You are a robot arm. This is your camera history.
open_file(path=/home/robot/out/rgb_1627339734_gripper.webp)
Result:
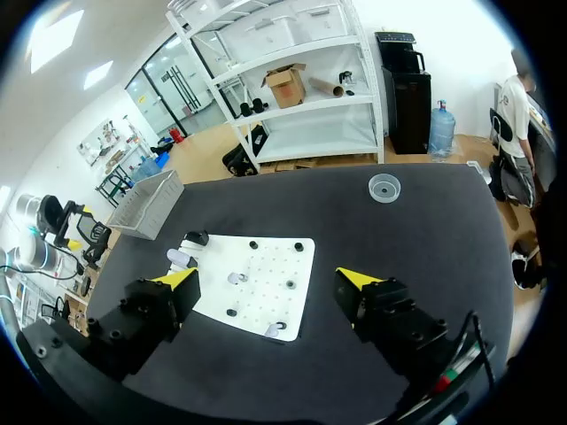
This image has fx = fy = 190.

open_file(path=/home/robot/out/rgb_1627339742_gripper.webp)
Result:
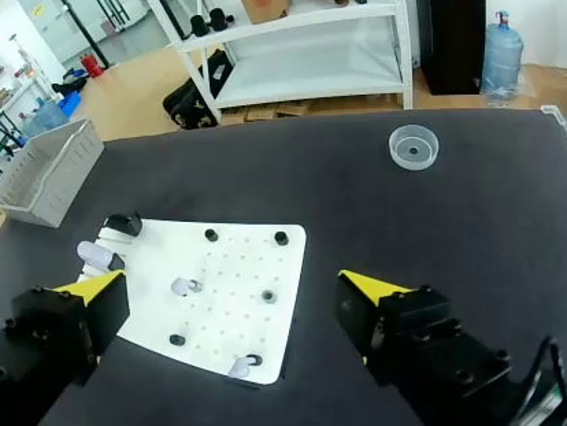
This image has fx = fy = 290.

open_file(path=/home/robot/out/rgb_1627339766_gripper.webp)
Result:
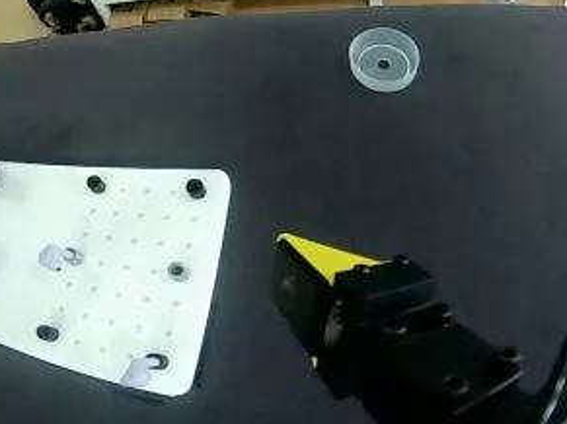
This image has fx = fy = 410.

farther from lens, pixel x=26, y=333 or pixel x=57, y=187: Pixel x=57, y=187.
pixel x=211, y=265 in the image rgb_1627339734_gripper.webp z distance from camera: 32 centimetres.
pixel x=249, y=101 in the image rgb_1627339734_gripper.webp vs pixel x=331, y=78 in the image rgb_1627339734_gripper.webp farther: Pixel x=249, y=101 in the image rgb_1627339734_gripper.webp.
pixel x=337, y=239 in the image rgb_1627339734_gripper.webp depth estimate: 28 centimetres.
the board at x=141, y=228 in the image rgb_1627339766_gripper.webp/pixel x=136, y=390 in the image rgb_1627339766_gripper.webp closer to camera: Pixel x=136, y=390 in the image rgb_1627339766_gripper.webp.
